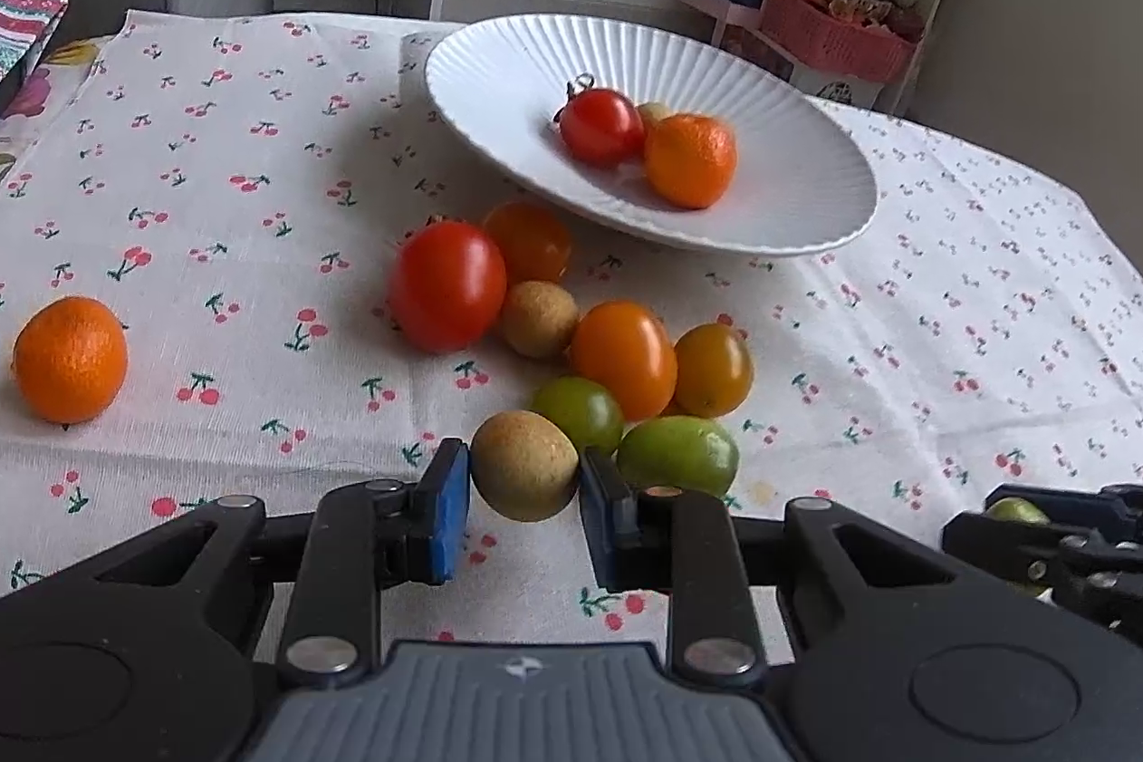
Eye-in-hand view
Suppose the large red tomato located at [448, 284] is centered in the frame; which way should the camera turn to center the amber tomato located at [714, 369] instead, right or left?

right

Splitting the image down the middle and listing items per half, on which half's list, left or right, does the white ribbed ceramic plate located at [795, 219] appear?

right

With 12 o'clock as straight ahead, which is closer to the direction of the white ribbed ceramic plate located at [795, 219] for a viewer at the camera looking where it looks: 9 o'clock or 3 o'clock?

3 o'clock

